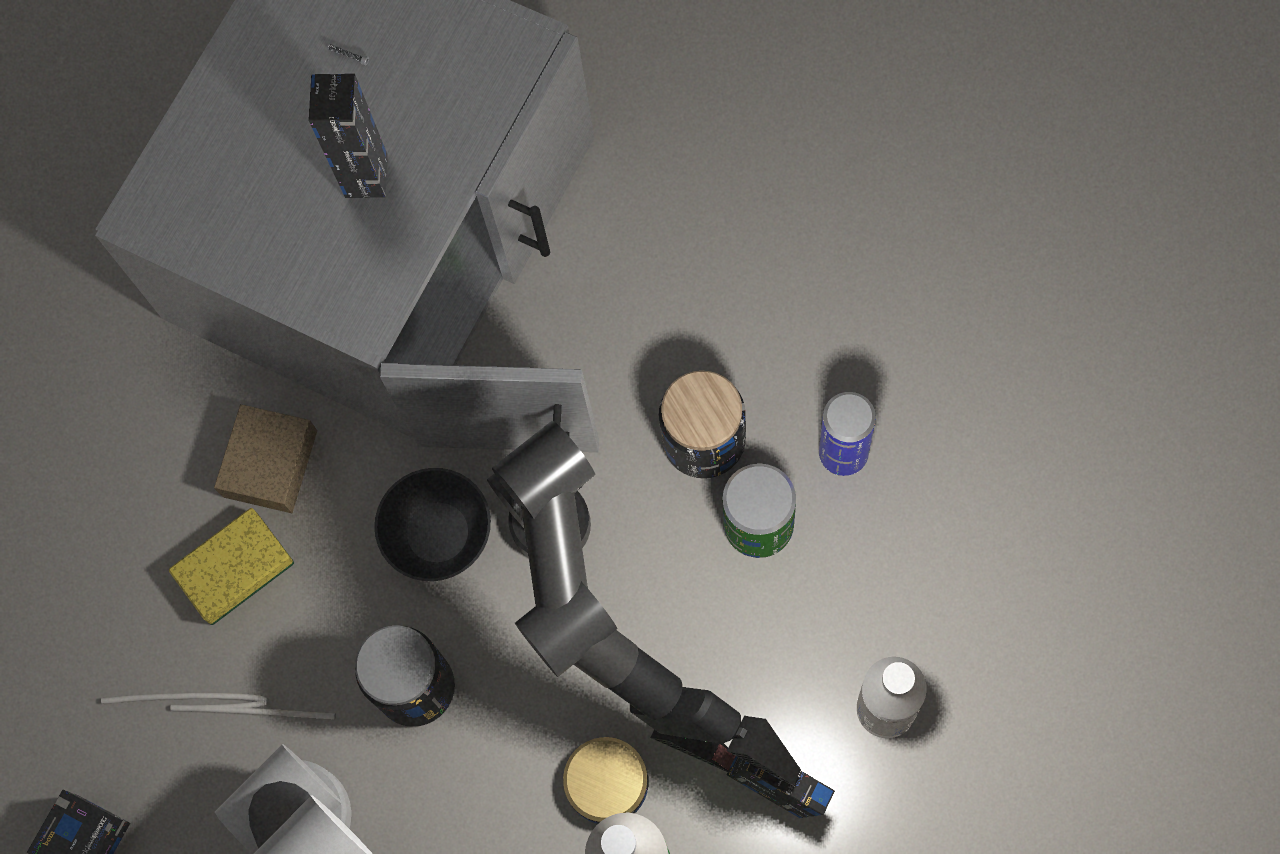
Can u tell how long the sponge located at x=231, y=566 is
11cm.

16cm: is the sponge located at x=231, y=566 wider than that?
Nope.

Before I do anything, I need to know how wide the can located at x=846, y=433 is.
5cm.

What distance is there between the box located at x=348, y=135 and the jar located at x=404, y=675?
52cm.

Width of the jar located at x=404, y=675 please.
8cm.

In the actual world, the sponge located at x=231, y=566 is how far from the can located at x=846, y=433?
66cm.

